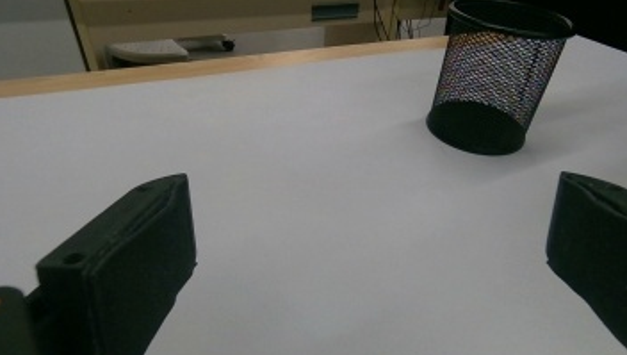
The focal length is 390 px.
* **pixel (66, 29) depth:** 116.4 cm
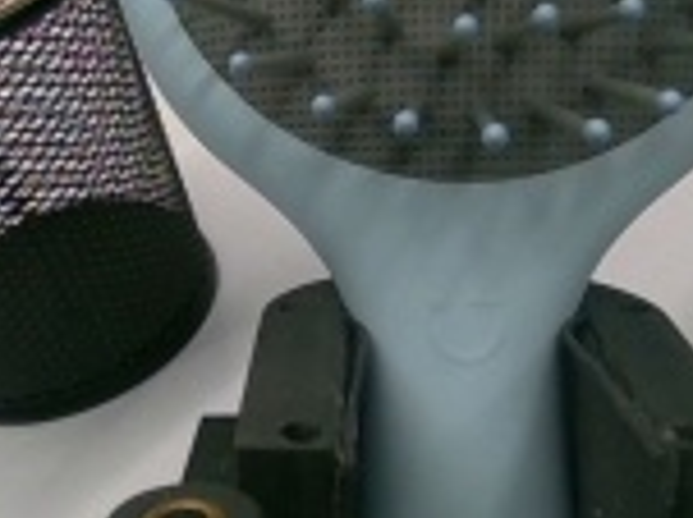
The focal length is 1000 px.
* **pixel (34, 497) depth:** 22.4 cm
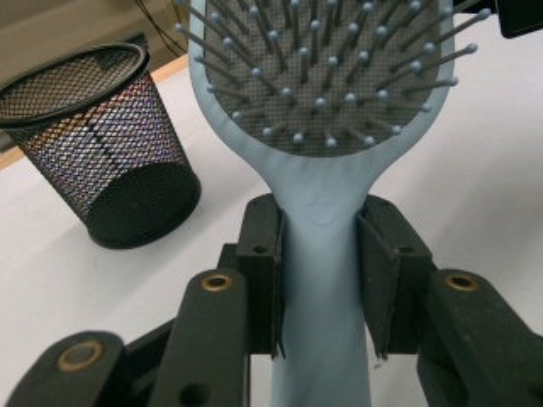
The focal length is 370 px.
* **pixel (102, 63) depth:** 23.3 cm
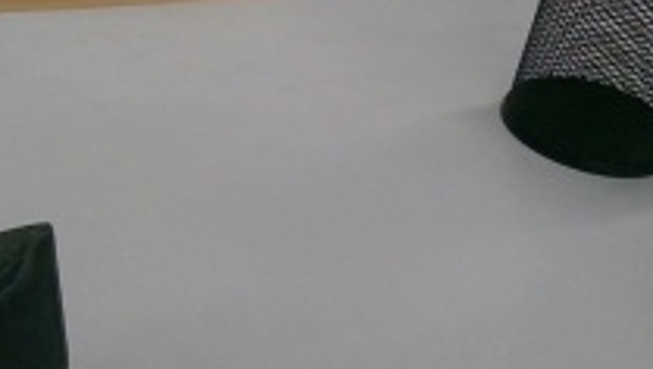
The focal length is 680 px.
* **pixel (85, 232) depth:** 23.1 cm
